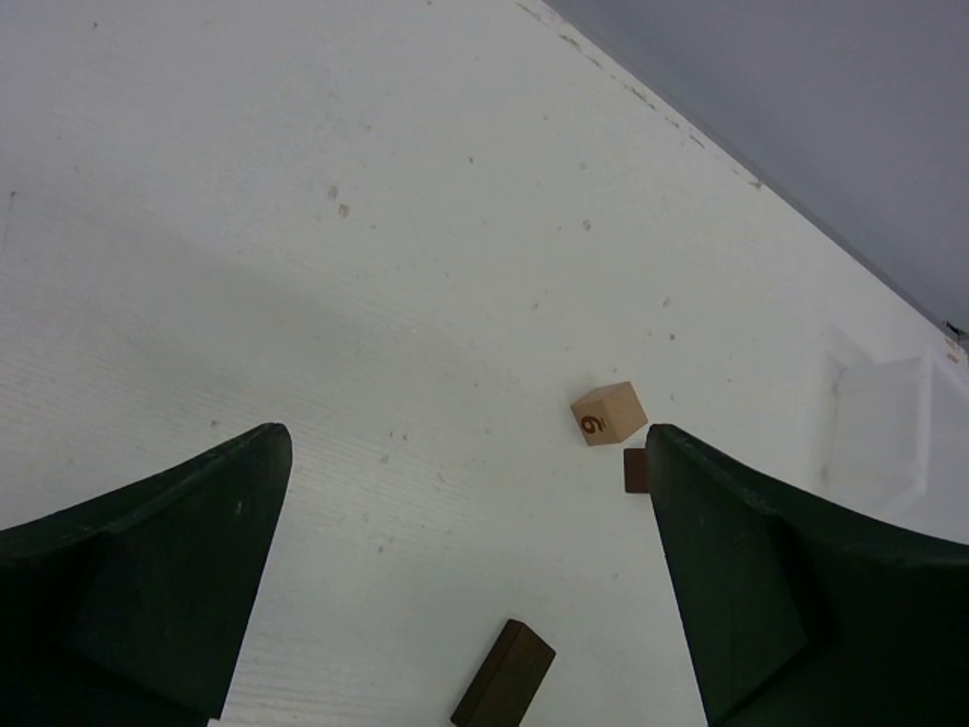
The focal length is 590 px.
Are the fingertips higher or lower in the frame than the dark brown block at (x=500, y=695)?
higher
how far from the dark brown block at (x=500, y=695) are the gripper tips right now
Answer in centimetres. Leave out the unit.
21.4
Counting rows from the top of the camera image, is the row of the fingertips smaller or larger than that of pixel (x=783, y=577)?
smaller
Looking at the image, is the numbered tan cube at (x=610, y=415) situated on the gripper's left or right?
right
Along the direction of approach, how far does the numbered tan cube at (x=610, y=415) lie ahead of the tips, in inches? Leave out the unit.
5.5
